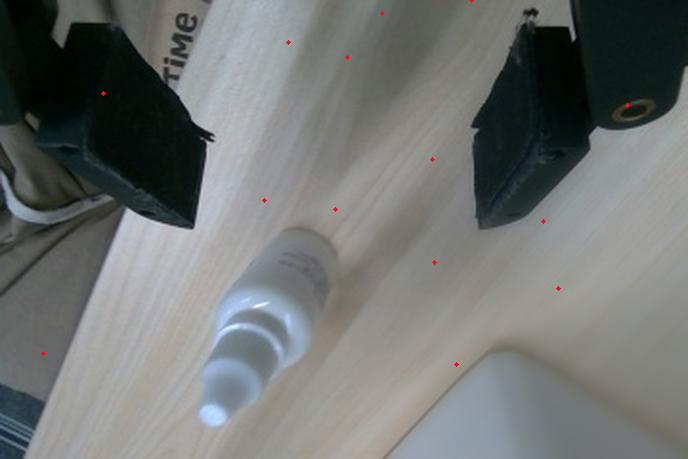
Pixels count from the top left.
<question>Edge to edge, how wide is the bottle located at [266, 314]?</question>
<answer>2.9 centimetres</answer>
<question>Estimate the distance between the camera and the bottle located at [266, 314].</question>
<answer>11.9 centimetres</answer>
